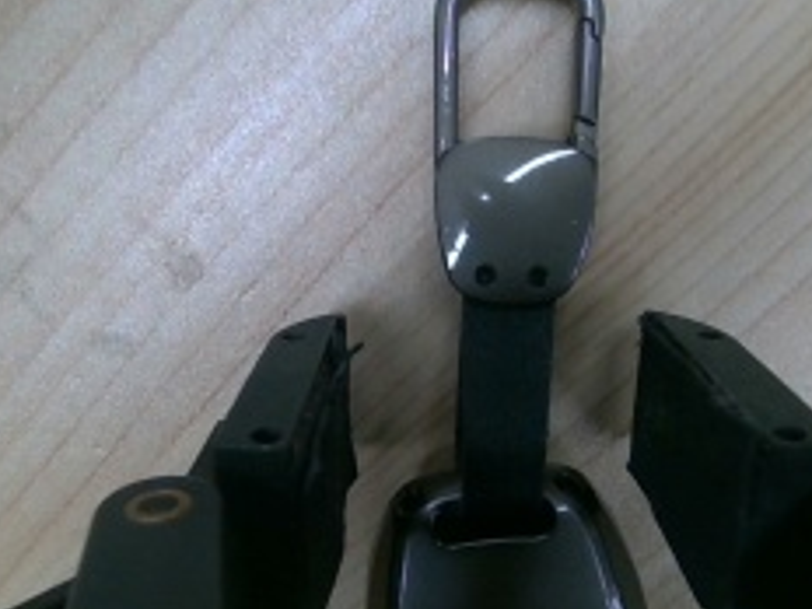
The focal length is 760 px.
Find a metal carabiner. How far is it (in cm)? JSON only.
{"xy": [516, 183], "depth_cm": 8.3}
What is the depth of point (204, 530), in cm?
6.2
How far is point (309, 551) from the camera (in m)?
0.073
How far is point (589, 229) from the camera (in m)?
0.084
